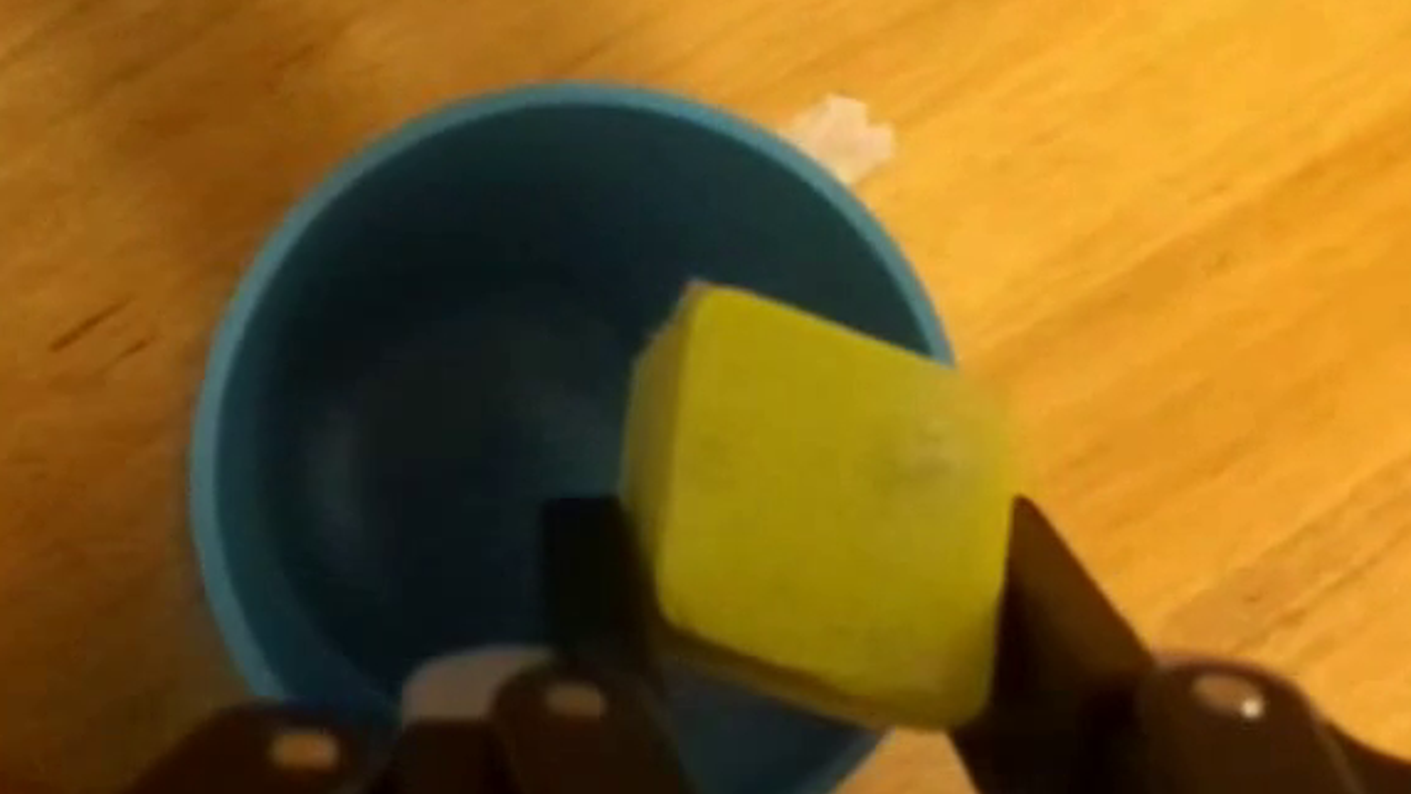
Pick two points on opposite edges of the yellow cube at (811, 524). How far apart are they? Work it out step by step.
Actual size ~ 3.2 cm
Edges: (764, 692), (865, 339)
Size in pixels = sqrt((865 - 764)**2 + (692 - 339)**2) = 367 px
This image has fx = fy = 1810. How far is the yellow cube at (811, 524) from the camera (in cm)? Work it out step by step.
Depth = focal length * actual size / size in pixels = 1810 * 3.2 / 367 = 15.8 cm
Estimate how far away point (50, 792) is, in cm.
26.5
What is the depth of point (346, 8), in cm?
27.0
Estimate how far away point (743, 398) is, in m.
0.154
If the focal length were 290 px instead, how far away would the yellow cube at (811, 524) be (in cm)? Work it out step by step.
Depth = focal length * actual size / size in pixels = 290 * 3.2 / 367 = 2.5 cm
